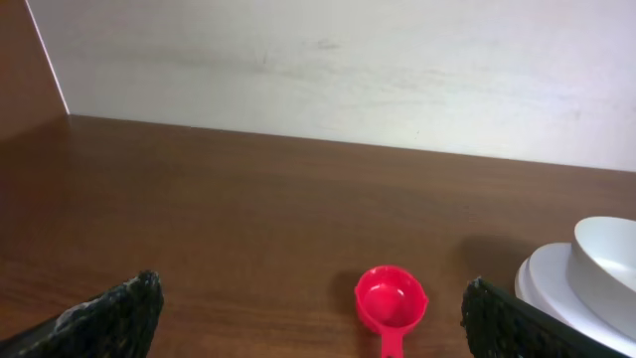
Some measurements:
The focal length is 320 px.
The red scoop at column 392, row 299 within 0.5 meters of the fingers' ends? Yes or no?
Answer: Yes
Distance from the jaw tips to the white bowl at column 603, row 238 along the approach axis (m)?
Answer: Roughly 0.176 meters
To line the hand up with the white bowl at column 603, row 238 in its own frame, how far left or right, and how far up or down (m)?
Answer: Right by 0.269 meters, down by 0.110 meters
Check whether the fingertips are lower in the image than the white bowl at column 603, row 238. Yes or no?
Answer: Yes
